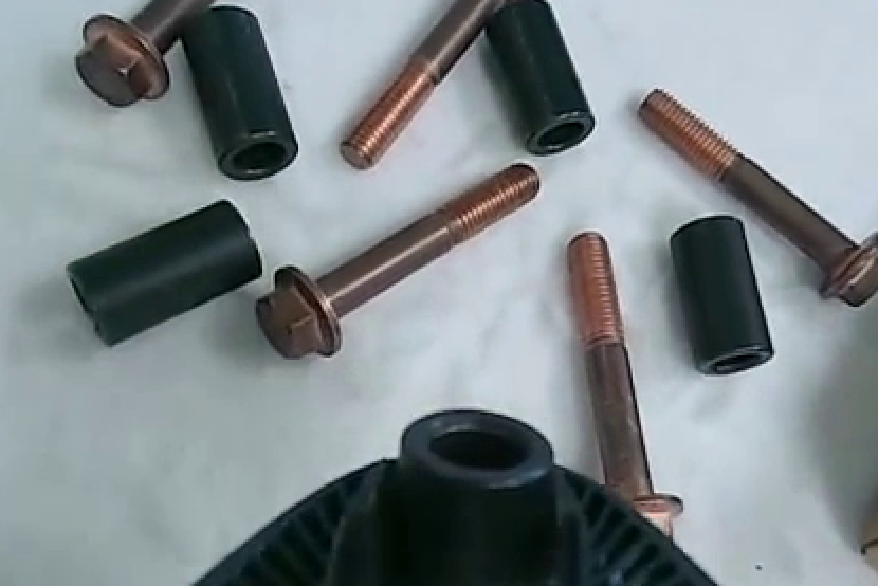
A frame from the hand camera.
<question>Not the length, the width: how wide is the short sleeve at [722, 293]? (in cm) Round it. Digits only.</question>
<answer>2</answer>
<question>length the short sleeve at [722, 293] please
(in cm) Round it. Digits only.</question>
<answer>4</answer>
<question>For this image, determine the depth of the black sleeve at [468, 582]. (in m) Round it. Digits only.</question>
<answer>0.12</answer>
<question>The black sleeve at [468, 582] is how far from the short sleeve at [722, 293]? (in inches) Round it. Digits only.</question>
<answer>5</answer>
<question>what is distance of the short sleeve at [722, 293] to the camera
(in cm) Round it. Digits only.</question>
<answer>22</answer>
